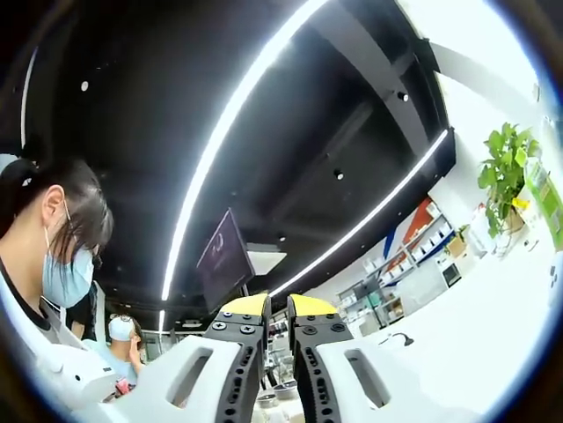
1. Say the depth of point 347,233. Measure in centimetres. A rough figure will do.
The camera is 421 centimetres from point 347,233.
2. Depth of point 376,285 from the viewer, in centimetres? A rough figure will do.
Looks like 338 centimetres.
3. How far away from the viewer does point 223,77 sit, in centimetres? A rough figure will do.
Point 223,77 sits about 151 centimetres away.
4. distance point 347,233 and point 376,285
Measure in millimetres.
Roughly 1429 millimetres.
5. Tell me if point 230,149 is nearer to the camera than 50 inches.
no
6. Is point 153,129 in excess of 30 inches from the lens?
yes
